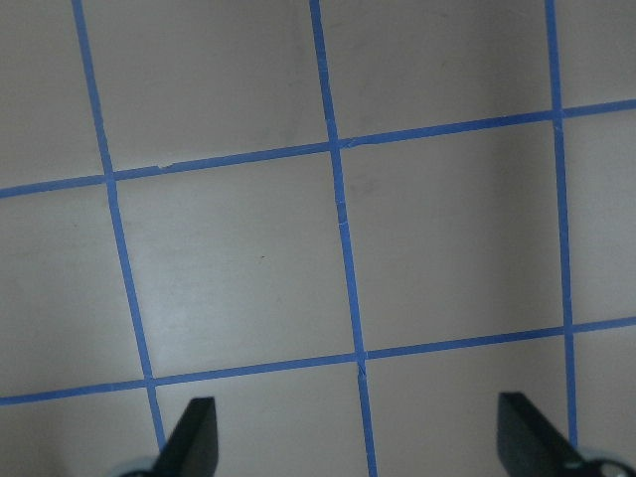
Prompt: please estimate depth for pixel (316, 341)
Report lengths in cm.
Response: 53.0 centimetres

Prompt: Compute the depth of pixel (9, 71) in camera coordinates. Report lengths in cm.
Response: 48.7 centimetres

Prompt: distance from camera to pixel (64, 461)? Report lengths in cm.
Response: 55.6 centimetres

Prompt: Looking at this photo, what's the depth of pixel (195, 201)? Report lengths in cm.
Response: 50.7 centimetres

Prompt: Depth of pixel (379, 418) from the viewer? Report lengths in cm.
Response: 54.5 centimetres

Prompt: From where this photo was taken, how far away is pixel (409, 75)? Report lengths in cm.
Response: 48.6 centimetres

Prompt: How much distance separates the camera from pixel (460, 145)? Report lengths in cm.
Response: 49.6 centimetres

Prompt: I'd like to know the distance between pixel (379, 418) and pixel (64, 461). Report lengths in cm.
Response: 38.4 centimetres

